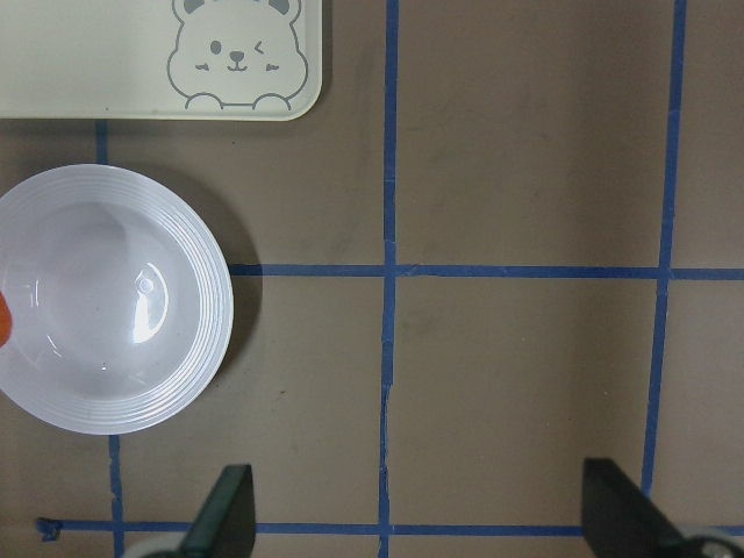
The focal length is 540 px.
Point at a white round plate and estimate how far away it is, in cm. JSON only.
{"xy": [117, 291], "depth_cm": 46.1}
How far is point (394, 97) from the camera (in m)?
0.447
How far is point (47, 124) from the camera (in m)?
0.448
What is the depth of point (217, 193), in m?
0.456
